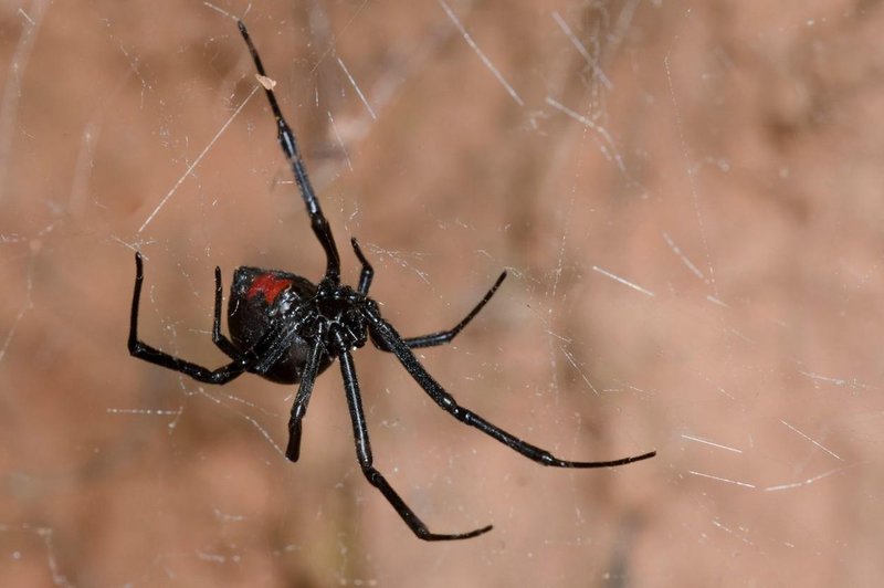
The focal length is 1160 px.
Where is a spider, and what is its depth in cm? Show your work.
Position in the image: (323, 335)
Opposite edges: (137, 255), (491, 525)
Size in the image = √((491 − 137)² + (525 − 255)²) = 445 px
Actual size ≈ 3.0 cm
Depth = focal length × actual size / size in the image = 1160 × 3.0 / 445 = 7.8 cm
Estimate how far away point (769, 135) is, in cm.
9.6
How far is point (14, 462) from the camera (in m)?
0.099
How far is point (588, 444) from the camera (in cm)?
9.4
